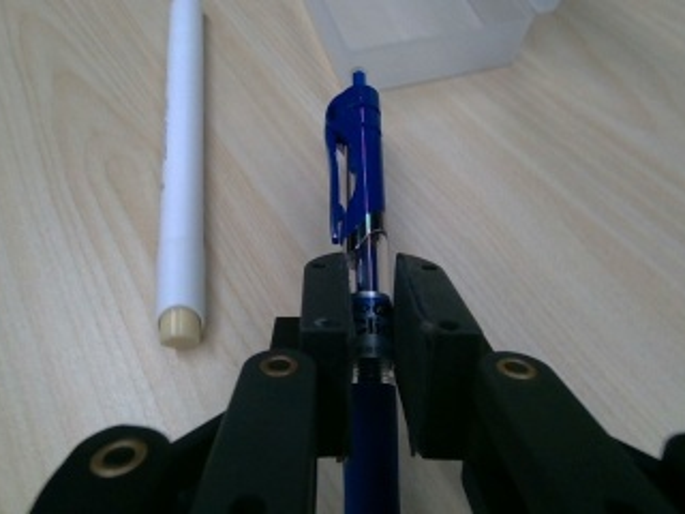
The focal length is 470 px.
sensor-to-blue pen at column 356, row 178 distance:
10.8 centimetres
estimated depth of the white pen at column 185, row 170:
14.3 centimetres
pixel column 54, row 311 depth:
13.0 centimetres
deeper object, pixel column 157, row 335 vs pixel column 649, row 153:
pixel column 649, row 153
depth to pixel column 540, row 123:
17.1 centimetres
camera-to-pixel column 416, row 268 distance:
9.1 centimetres
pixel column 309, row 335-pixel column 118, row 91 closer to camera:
pixel column 309, row 335
